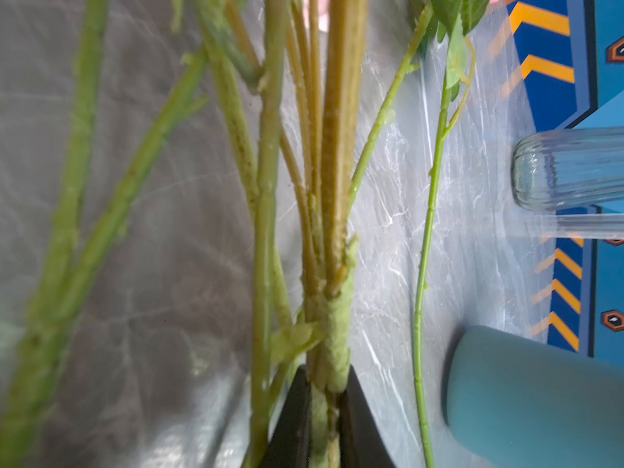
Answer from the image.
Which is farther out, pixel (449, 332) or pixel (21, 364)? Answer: pixel (449, 332)
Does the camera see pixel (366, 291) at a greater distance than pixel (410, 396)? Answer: no
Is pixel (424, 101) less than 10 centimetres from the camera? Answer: no
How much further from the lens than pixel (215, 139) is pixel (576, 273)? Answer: 53.8 centimetres
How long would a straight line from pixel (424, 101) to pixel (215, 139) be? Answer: 16.7 centimetres
